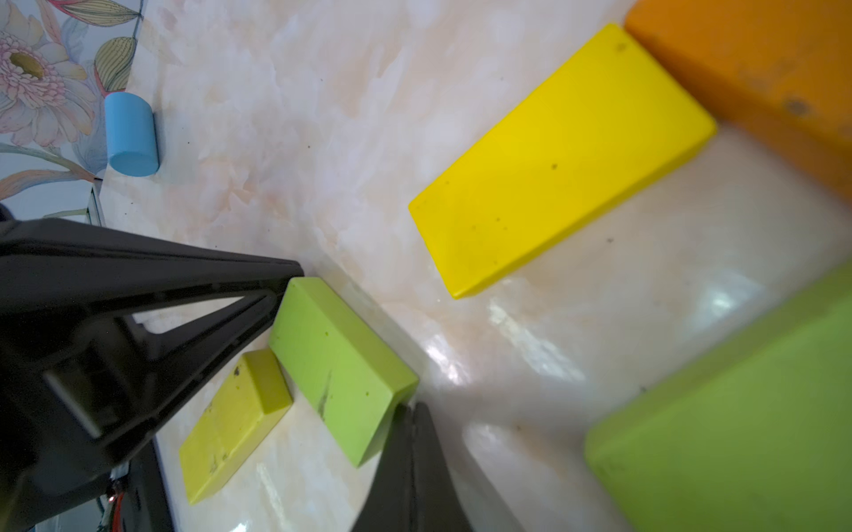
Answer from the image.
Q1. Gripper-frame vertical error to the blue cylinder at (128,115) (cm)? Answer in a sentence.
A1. The up/down move of the end effector in its own frame that lines it up with the blue cylinder at (128,115) is 7.7 cm up.

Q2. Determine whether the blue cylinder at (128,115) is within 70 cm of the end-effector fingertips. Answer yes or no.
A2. yes

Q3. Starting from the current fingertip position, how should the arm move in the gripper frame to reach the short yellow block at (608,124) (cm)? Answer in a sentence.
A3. Using the gripper's own axes, the move from the fingertips to the short yellow block at (608,124) is 3.9 cm to the right, 8.3 cm up and 0.4 cm forward.

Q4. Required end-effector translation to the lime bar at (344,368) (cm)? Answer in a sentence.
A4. The hand-frame displacement from the fingertips to the lime bar at (344,368) is 2.4 cm to the left, 1.4 cm up and 0.9 cm forward.

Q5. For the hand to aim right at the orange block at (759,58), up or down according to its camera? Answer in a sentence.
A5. As shown by the wrist cam, the gripper reaches the orange block at (759,58) in aim by moving up.

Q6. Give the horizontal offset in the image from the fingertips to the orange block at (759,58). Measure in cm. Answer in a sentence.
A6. The lateral offset of the orange block at (759,58) from the gripper fingertips is 5.7 cm to the right.

